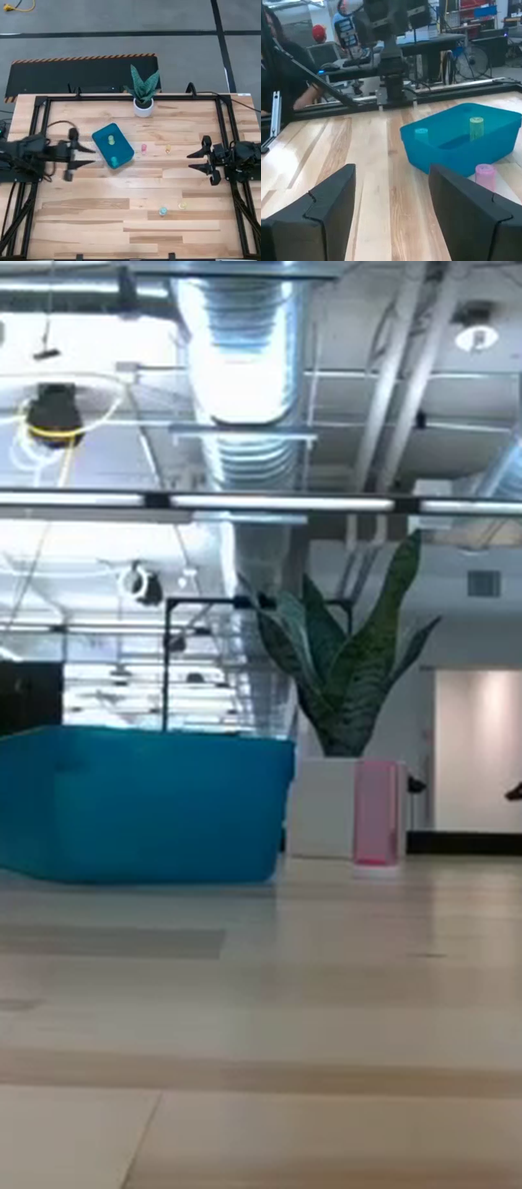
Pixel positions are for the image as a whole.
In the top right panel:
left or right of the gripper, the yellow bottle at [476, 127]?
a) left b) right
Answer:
b)
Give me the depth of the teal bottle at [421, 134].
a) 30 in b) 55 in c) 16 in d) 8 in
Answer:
c)
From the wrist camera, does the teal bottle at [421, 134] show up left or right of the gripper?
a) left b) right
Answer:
b)
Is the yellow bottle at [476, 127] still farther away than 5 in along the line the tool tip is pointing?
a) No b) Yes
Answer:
b)
